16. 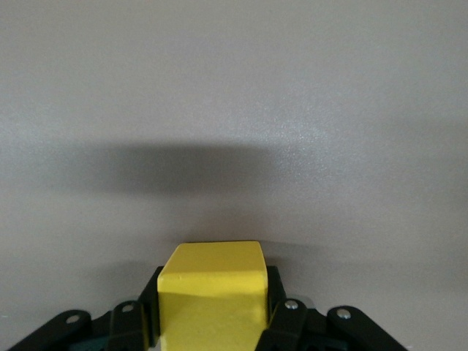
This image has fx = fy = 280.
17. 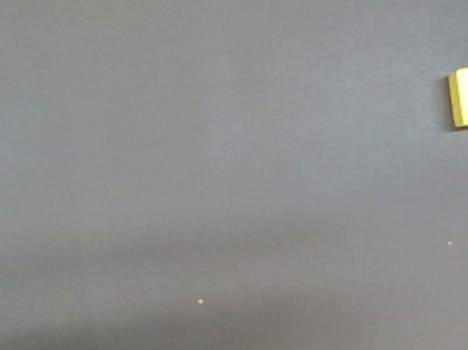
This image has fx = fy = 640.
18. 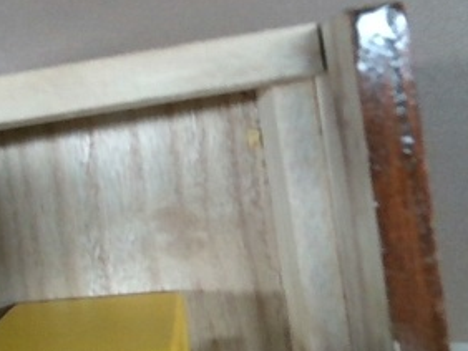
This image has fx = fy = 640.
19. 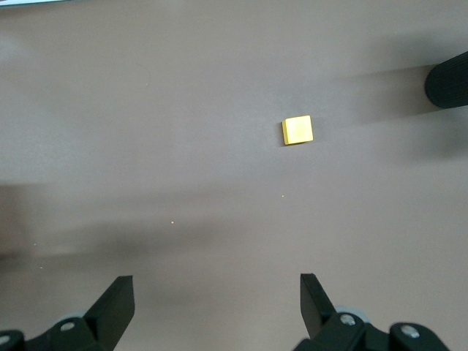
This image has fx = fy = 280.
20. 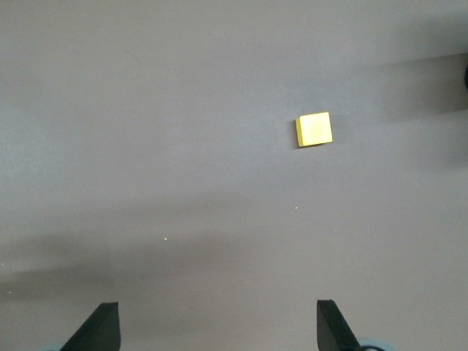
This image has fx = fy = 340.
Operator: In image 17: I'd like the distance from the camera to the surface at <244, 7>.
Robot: Its depth is about 60.3 cm.
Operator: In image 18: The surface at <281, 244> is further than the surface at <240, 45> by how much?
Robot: Close to 4.6 cm.
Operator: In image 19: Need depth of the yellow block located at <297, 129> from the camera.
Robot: It's roughly 55.3 cm from the lens.
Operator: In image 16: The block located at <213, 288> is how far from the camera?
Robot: It's about 12.3 cm away.
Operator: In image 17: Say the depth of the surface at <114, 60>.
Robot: Maybe 62.7 cm.
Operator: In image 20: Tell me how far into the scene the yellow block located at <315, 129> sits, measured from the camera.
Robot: The depth is 55.2 cm.
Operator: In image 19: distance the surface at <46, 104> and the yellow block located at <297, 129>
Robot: About 53.1 cm, straight-line.
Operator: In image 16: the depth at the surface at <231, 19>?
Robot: 15.7 cm, roughly.
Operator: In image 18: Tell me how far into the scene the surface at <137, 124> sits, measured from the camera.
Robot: Roughly 17.2 cm from the viewpoint.
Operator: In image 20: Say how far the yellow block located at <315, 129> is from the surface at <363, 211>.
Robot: They're about 17.9 cm apart.
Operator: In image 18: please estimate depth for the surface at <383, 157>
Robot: 11.2 cm or so.
